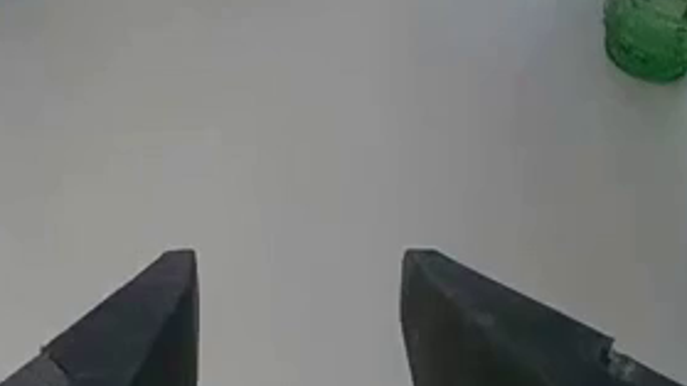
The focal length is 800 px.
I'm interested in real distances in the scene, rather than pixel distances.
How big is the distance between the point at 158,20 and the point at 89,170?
0.131 meters

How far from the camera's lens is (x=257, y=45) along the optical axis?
0.521 m

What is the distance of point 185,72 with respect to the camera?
0.501 metres

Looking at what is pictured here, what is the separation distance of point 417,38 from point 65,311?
287 mm

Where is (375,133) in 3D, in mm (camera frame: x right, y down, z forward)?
(17, -36, 487)

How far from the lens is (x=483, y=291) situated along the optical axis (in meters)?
0.095

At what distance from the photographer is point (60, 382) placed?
0.220ft

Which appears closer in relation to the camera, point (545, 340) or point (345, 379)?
point (545, 340)

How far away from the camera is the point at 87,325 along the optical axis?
0.080 metres

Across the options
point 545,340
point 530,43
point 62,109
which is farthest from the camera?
point 530,43

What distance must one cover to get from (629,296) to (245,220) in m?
0.205

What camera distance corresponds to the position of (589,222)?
46.4 cm

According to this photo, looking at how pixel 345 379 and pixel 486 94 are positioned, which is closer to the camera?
pixel 345 379

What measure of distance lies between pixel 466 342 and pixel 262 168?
1.249 feet

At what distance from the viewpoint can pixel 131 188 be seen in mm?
446

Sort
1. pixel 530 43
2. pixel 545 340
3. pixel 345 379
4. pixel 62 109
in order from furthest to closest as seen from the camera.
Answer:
pixel 530 43 → pixel 62 109 → pixel 345 379 → pixel 545 340

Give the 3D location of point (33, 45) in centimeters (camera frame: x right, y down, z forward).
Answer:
(-20.6, -9.8, 50.4)

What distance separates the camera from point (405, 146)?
1.582 ft

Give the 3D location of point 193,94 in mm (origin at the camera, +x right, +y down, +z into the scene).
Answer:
(-95, -62, 490)

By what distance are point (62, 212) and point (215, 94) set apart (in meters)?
0.122

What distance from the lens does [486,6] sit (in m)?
0.561

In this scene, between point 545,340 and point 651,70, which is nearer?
point 545,340

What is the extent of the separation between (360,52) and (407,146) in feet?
0.265
